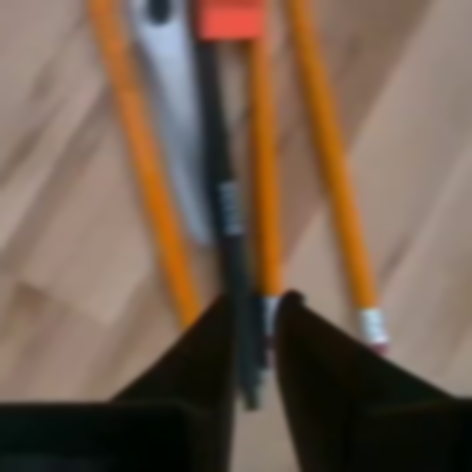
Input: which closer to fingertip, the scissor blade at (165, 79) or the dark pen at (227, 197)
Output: the dark pen
